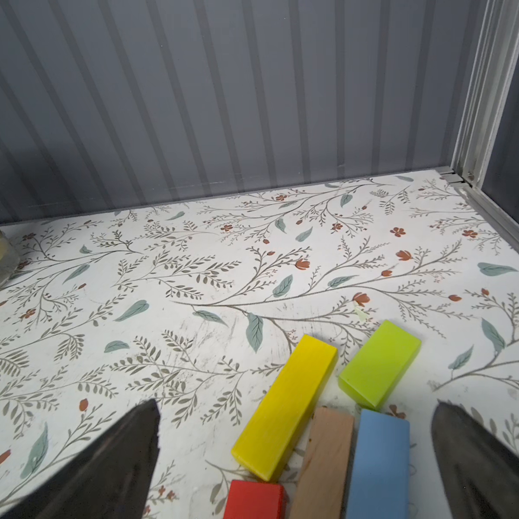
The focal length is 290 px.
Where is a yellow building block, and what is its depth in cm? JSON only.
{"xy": [261, 451], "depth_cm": 17.0}
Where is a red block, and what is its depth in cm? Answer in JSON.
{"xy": [256, 500], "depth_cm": 15.2}
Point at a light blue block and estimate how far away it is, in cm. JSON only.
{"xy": [377, 500], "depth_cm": 14.6}
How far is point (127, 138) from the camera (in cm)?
43.9
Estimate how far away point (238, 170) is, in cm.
47.4
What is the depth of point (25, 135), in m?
0.431
